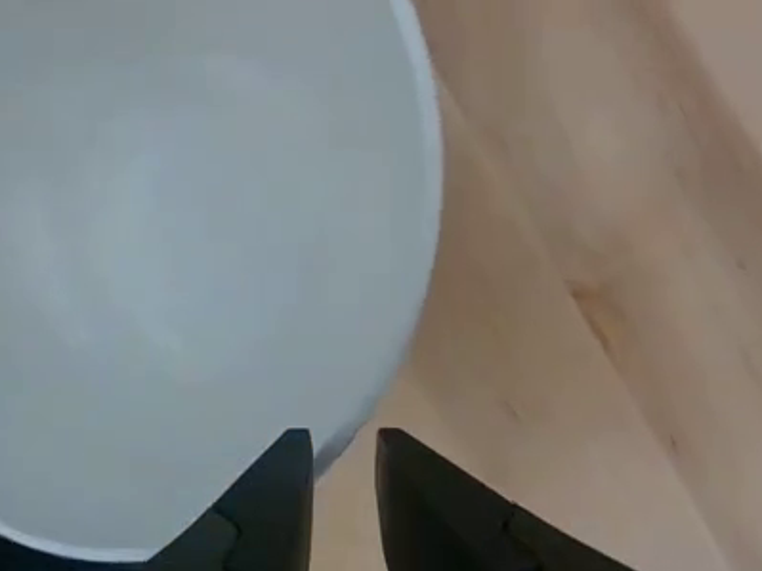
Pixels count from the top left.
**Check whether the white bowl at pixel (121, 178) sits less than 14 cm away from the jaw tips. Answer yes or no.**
Yes.

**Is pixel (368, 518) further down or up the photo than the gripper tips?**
Down.

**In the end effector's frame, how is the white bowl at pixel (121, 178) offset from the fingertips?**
Left: 5.9 cm, up: 3.9 cm, forward: 8.2 cm.

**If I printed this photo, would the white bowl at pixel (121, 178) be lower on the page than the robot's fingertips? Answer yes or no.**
No.

